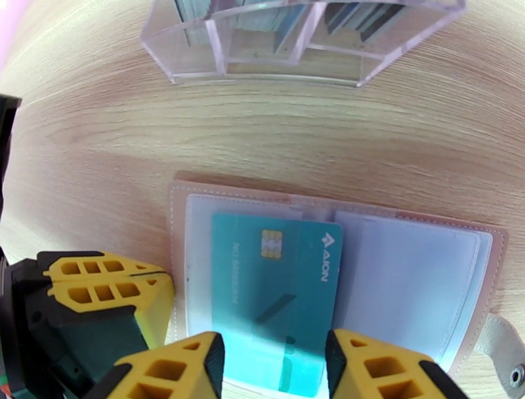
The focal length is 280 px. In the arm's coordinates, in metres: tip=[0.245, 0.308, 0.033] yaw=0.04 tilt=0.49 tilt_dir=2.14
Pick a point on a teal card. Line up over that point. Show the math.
Teal card: at (275, 283)
Where the gripper would land: (289, 320)
Gap right in the image ~ -0.006 m
Gap up in the image ~ 0.017 m
Image right, in the arm's axes = (cos(yaw), sin(yaw)) = (cos(0.04), sin(0.04)) = (0.999, 0.040)
Image up, in the arm's axes = (-sin(yaw), cos(yaw)) = (-0.040, 0.999)
Move = gap right * image right + gap up * image up = -0.006 * (0.999, 0.040) + 0.017 * (-0.040, 0.999) = (-0.007, 0.017) m
New position = tip + move = (0.245, 0.308) + (-0.007, 0.017) = (0.238, 0.325) m
Distance to move = sqrt((-0.007)**2 + 0.017**2) = 0.018 m
Lined up already (within 0.02 m)? 0.018 < 0.02, so yes
